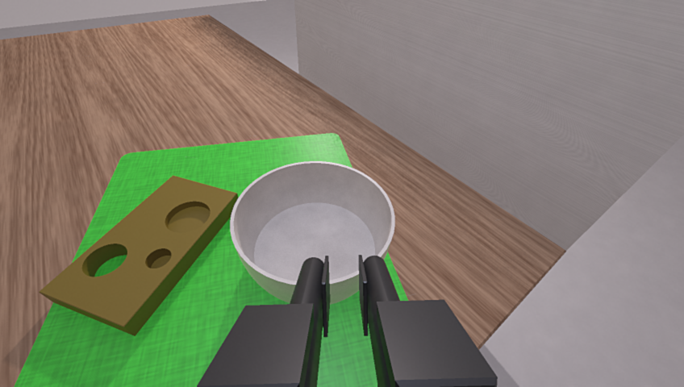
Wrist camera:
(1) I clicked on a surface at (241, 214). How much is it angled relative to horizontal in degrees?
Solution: 87
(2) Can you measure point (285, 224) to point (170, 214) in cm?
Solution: 11
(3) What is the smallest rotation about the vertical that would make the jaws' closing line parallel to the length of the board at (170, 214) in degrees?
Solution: 71
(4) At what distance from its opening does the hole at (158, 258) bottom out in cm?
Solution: 1
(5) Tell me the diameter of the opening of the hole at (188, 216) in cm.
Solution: 4
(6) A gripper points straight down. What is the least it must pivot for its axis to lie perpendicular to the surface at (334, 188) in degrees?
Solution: 79
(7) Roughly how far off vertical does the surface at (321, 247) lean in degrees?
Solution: 90
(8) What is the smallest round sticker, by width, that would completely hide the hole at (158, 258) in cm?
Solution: 2
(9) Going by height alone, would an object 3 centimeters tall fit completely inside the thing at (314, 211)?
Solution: Yes.
